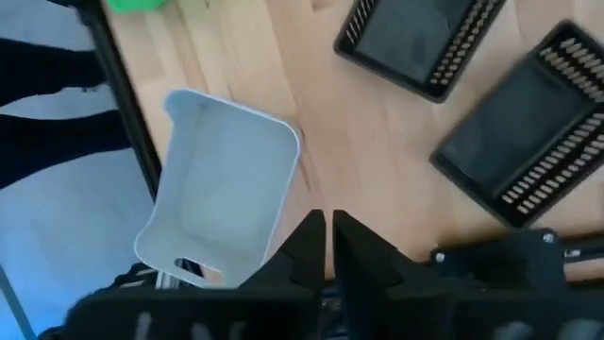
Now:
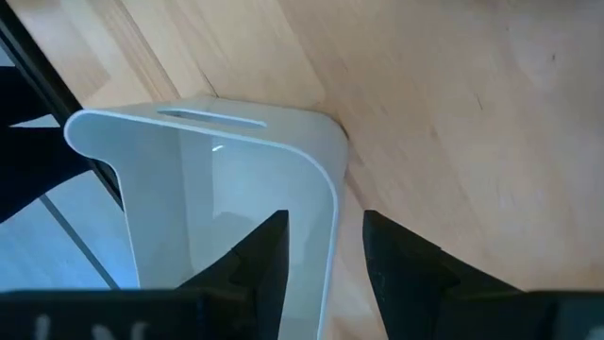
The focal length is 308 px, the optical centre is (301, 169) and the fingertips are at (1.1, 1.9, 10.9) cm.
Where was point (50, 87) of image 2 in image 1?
[120, 78]
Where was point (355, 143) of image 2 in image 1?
[307, 141]
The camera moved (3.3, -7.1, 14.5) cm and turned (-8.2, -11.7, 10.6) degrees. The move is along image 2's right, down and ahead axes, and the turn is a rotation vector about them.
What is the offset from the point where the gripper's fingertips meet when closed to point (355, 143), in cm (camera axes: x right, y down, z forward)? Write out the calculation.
Same point in image 1: (307, 141)
Lens distortion: small
Without the rotation = (307, 141) rotated by (8.2, 11.7, -10.6) degrees = (362, 88)
Disparity in y = 88 - 143 = -55 px
Pixels from centre = 88 - 169 = -81 px
Depth = (focal length * move down - pixels from centre * move ahead) / disparity = (308 * (-7.1) - (-81) * 14.5) / (-55) = (-2186.8 - (-1174.5)) / (-55) = -1012.3 / (-55) = 18.4 cm
Right of the camera = (x - centre x) * depth / focal length = (355 - 301) * 18.4 / 308 = 3.2 cm
Down from the camera = (y - centre y) * depth / focal length = (143 - 169) * 18.4 / 308 = -1.6 cm
From the fingertips = (right, down, depth) - fingertips = (3.2, -1.6, 18.4) - (1.1, 1.9, 10.9) = (2.1, -3.5, 7.5) cm
Between the fingers? no
